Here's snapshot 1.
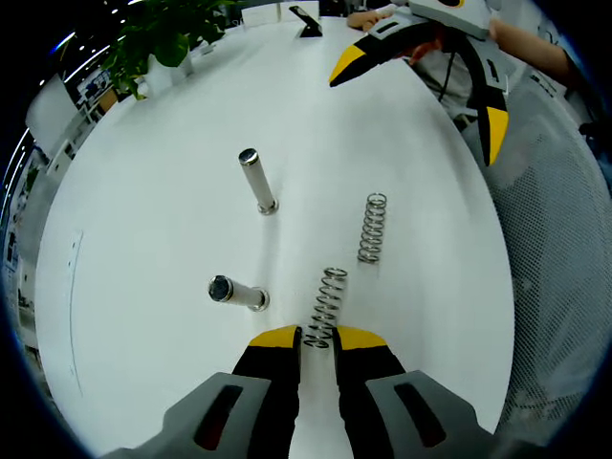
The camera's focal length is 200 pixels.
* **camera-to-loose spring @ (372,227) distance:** 5.9in
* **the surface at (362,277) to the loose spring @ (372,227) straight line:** 1.5in
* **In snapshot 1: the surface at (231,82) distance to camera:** 10.7in
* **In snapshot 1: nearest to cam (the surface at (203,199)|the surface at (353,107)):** the surface at (203,199)
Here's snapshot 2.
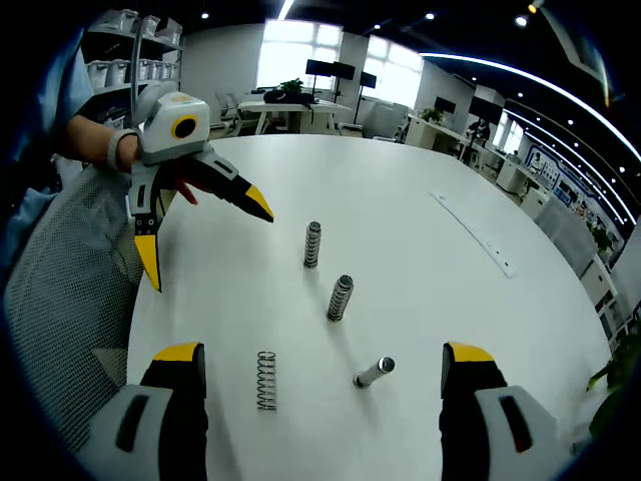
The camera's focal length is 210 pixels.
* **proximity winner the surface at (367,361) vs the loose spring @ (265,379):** the loose spring @ (265,379)
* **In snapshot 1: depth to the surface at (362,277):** 5.4in
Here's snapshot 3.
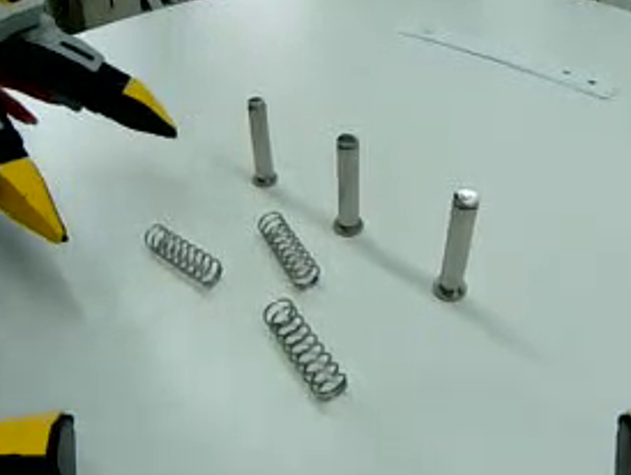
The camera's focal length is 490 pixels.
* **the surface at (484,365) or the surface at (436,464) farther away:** the surface at (484,365)
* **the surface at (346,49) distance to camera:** 21.5in
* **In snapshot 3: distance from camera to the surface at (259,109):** 11.5in
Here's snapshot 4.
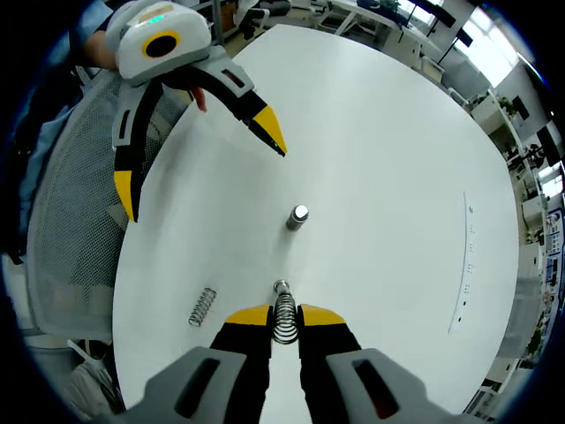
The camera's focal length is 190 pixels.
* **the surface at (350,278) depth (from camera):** 8.3in
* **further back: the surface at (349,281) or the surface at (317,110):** the surface at (317,110)
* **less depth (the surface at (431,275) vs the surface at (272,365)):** the surface at (272,365)
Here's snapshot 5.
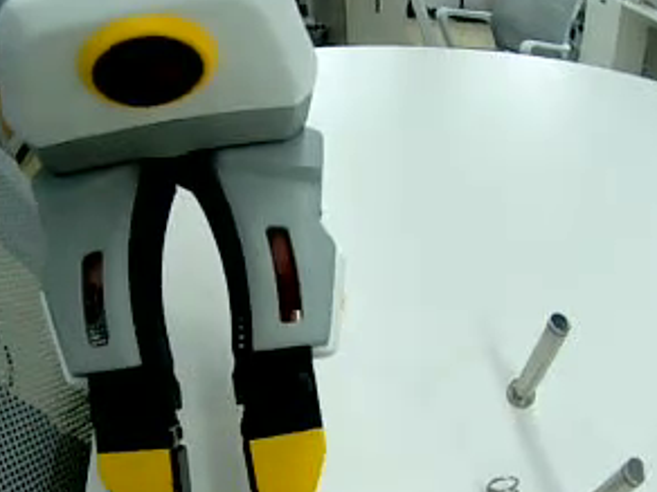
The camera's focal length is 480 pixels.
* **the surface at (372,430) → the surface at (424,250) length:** 5.7in
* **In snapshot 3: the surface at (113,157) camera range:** 14.5in
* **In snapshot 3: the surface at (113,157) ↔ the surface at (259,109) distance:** 6.0in
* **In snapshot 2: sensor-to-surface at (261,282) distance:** 9.0in
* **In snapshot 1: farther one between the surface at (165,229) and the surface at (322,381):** the surface at (165,229)
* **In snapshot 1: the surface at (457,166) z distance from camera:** 7.1in
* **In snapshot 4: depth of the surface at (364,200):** 9.2in
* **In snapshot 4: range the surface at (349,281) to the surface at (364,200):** 4.2in
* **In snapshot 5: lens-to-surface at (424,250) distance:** 13.0in
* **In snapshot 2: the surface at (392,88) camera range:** 145.7in
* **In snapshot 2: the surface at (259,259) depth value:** 10.0in
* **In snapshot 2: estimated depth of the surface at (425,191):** 18.8in
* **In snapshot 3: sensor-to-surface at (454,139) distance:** 14.5in
